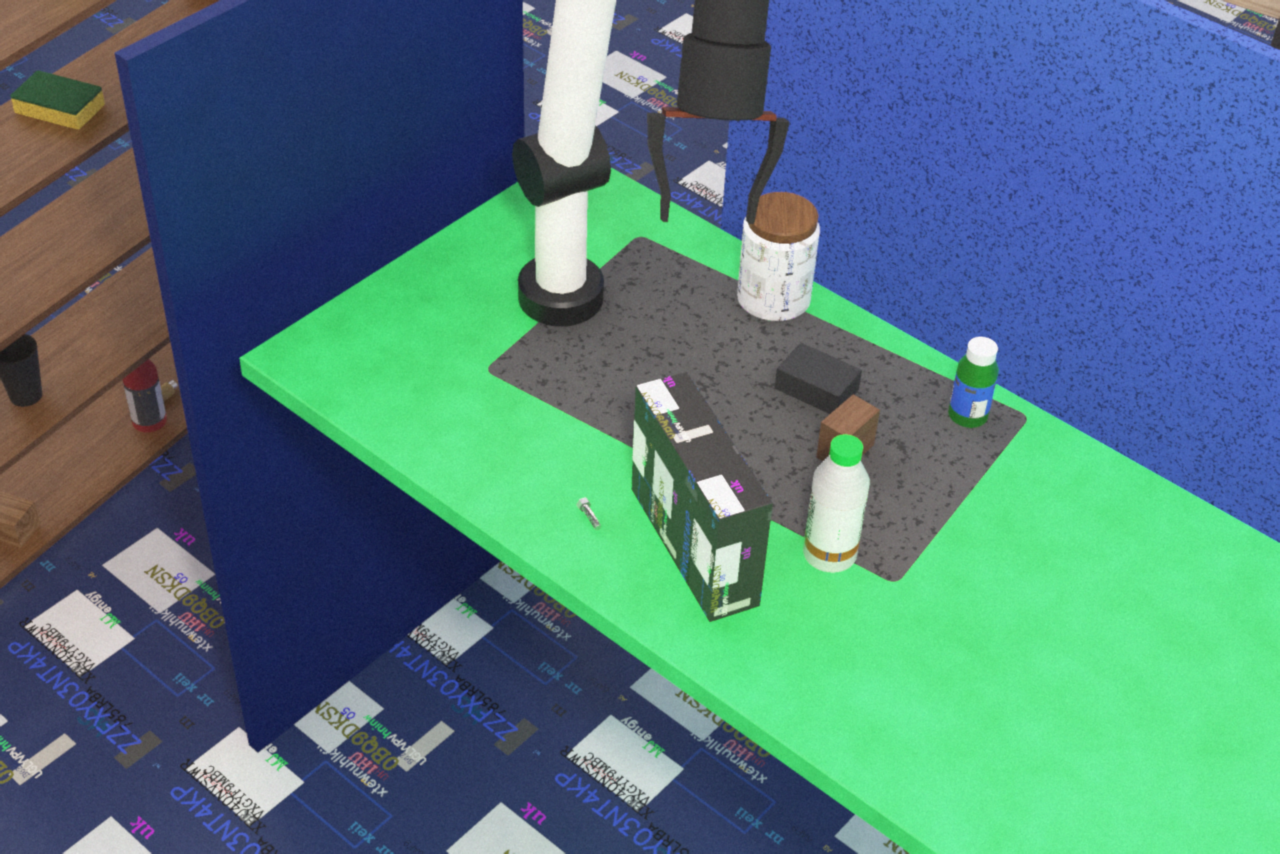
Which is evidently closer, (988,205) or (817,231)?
(817,231)

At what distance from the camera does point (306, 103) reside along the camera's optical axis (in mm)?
2037

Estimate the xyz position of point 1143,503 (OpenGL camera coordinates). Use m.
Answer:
(0.517, -0.079, -1.901)

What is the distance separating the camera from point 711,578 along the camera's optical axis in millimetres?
1729

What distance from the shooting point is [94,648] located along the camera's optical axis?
2.743 m

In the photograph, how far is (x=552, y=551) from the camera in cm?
182.7

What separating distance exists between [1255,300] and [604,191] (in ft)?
2.544

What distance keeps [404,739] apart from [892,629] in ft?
3.538

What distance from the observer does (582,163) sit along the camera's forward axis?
6.335 feet

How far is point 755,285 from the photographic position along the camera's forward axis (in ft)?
6.724

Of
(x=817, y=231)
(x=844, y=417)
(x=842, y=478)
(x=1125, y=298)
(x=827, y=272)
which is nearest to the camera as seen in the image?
(x=842, y=478)

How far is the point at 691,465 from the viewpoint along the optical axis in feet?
5.617

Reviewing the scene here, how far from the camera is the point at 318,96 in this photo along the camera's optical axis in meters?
2.046

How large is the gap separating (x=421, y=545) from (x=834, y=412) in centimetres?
95.3

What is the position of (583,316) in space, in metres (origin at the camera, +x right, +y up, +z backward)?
(-0.063, 0.123, -2.058)

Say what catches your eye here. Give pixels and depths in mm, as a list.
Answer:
- jar [779, 257]: 2010 mm
- box [700, 496]: 1697 mm

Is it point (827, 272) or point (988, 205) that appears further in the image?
point (827, 272)

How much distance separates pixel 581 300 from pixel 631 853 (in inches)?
34.18
